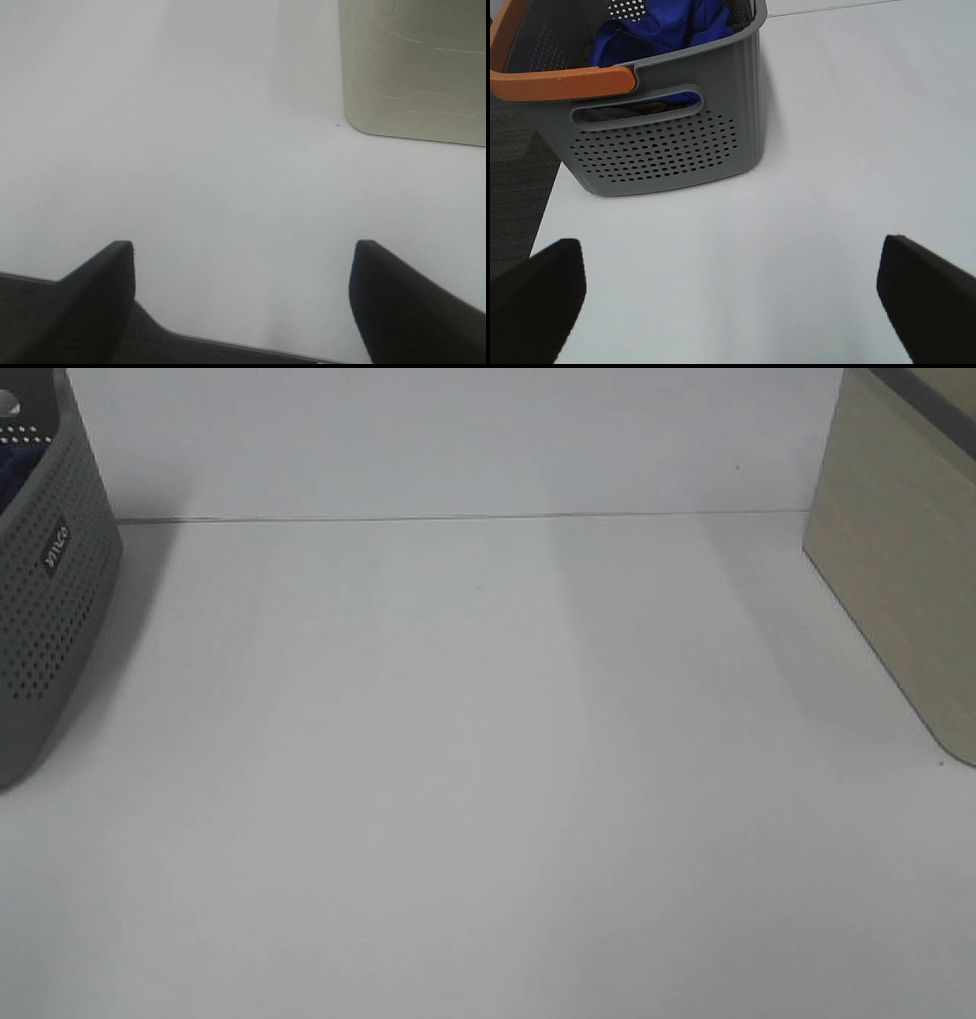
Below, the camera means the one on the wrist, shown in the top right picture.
1. Hey, is the grey perforated basket seen at <672, 144> within 400 millimeters of your fingertips right now?
[1] No [2] Yes
[2]
2. what sideways move puts the gripper in line with the orange handle seen at <561, 81>?
[1] left 134 millimeters [2] right 134 millimeters
[1]
3. How far should the fingers shift up or down, in the wrist frame, to be in line with the orange handle seen at <561, 81>?
[1] up 28 millimeters [2] down 28 millimeters
[1]
4. Along the gripper's forward direction, how far do the fingertips have left to the orange handle seen at <561, 81>?
[1] 438 millimeters [2] 210 millimeters
[2]
